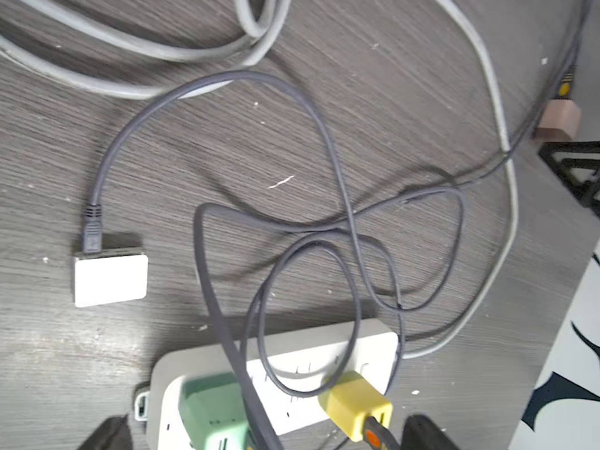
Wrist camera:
gripper tip distance to the small connector at (x=352, y=400): 231 millimeters
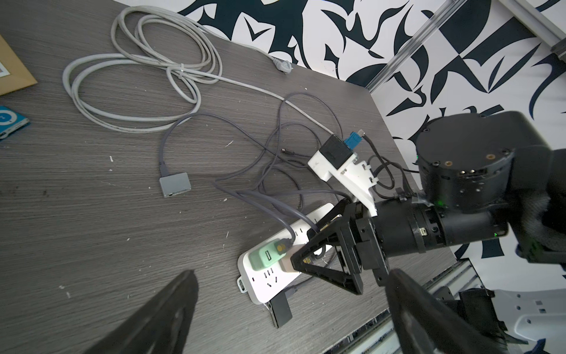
gripper tip distance to the grey box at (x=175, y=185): 281 millimeters
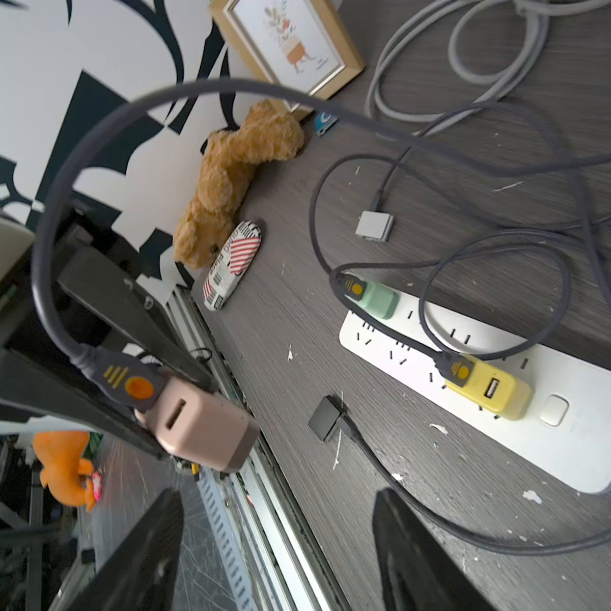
gripper tip distance to the green charger at (x=374, y=296): 233 millimeters
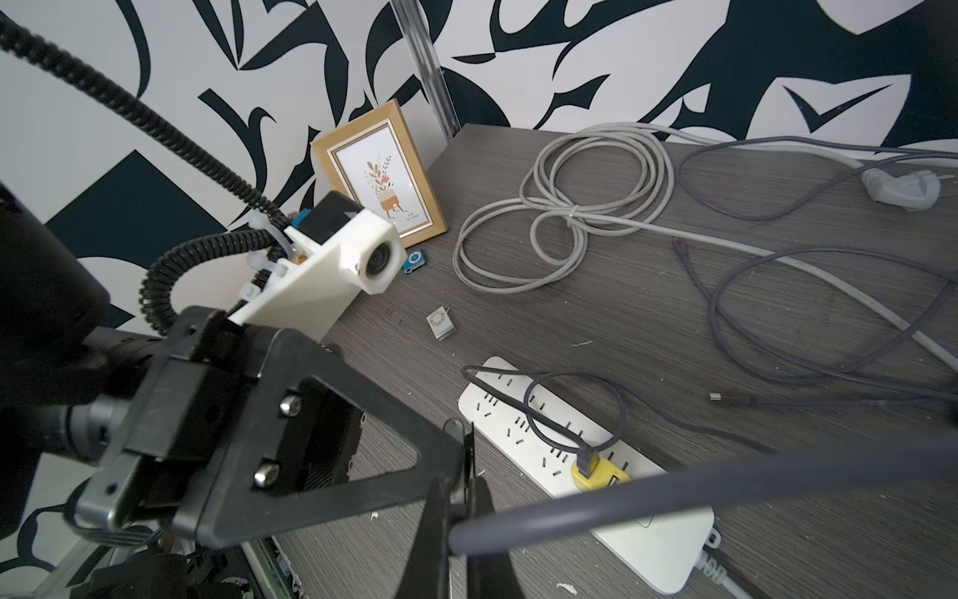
gripper tip distance to the white power strip: 247 millimeters
